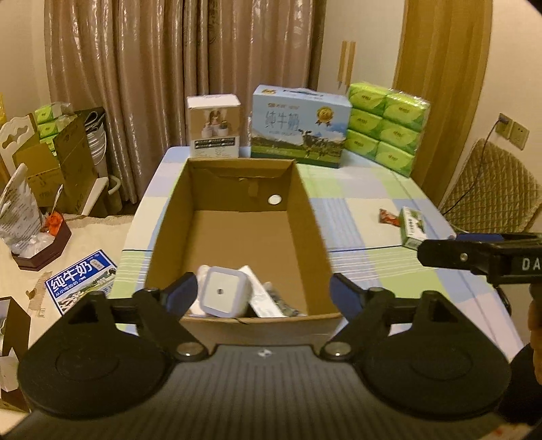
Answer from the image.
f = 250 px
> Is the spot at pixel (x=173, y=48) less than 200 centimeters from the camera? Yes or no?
yes
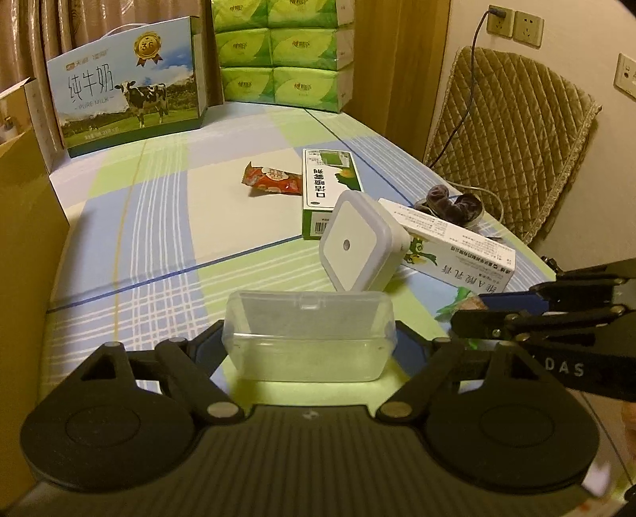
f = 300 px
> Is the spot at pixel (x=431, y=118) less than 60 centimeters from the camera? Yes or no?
no
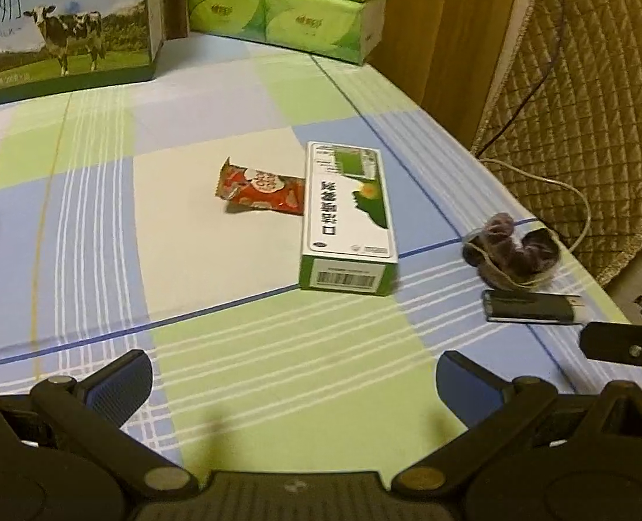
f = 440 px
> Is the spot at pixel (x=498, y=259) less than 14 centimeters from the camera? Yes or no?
no
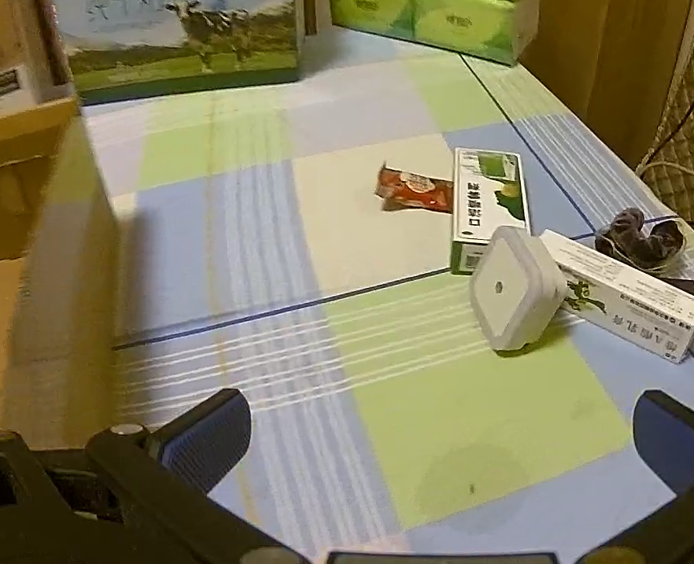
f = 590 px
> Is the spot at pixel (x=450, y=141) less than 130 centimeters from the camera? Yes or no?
yes
